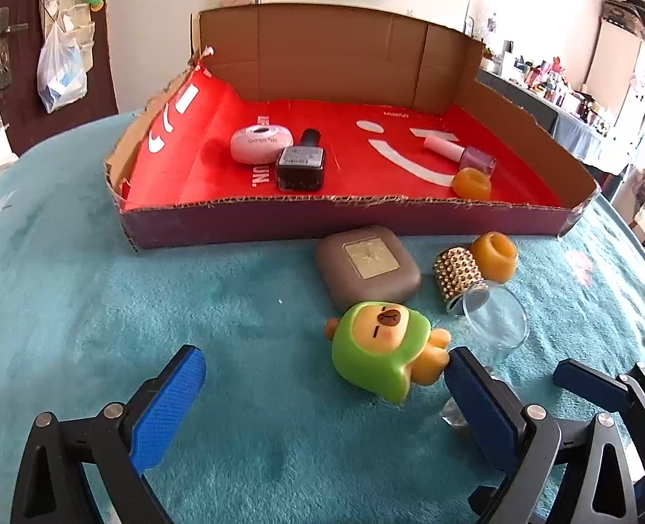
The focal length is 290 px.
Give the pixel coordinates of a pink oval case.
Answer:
(260, 142)

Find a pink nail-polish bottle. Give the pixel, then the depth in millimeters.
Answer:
(462, 154), 254 millimeters

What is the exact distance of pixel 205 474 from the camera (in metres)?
0.087

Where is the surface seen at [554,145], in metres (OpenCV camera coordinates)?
(0.229, -0.116, 0.202)

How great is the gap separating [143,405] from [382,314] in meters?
0.092

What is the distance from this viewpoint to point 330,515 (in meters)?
0.081

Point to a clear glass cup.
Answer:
(497,317)

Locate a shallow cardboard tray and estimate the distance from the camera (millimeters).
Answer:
[326,225], 161 millimeters

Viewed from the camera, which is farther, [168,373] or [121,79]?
[121,79]

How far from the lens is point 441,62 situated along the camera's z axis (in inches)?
12.06

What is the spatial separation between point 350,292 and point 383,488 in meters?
0.091

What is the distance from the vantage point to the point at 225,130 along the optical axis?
0.251 m

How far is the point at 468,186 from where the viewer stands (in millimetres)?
215

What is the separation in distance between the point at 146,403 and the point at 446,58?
1.497 feet

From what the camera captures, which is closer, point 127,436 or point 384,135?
point 127,436

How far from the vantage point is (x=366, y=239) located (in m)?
0.156

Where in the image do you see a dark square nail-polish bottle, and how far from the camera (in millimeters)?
[302,164], 192 millimeters

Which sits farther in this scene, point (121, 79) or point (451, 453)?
point (121, 79)

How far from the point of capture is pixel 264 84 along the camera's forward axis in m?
0.315

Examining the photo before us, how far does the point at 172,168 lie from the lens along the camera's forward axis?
18.5 cm

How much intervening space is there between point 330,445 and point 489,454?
0.208ft

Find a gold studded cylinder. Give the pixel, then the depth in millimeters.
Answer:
(457, 270), 146 millimeters

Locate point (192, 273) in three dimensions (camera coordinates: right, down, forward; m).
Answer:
(-0.073, 0.006, 0.152)
